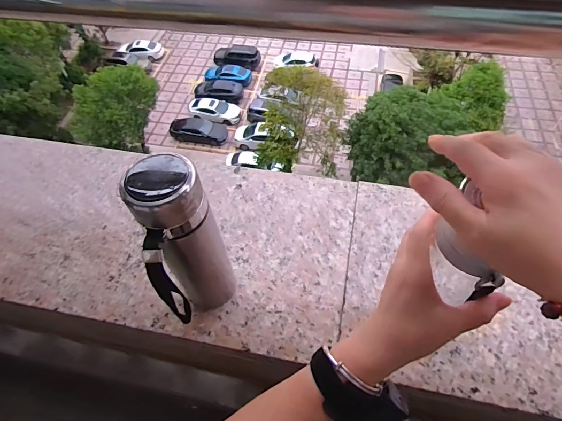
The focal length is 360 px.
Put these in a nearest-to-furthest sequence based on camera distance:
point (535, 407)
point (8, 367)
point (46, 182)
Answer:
point (535, 407), point (46, 182), point (8, 367)

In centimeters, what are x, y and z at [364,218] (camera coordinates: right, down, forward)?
(12.9, 1.2, 54.4)

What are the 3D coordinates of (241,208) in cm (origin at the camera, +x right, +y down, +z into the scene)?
(-6.2, -0.4, 56.8)

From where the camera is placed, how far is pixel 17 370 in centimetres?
145.6

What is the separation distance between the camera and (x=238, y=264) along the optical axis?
0.51m

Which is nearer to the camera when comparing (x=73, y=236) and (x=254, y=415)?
(x=254, y=415)

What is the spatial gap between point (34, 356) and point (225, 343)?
141.8 centimetres

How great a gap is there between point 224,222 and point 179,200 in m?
0.26

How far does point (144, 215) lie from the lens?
0.31m

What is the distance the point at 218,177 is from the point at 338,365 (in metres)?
0.39

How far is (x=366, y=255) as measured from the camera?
506mm

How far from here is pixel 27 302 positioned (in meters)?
0.49

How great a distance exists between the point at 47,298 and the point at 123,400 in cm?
124.2

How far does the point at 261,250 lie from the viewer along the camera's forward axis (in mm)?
522

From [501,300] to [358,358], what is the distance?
0.13 meters

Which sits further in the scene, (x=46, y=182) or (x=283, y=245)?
(x=46, y=182)

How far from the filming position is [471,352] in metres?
0.42

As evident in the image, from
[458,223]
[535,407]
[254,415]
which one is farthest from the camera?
[535,407]

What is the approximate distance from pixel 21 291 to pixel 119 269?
0.13 meters

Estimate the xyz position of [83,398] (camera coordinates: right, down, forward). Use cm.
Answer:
(-79.9, 76.3, 146.2)

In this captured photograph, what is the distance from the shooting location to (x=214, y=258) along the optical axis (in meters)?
0.40

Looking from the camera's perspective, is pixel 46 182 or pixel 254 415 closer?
pixel 254 415

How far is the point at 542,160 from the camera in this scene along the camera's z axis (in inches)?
8.79
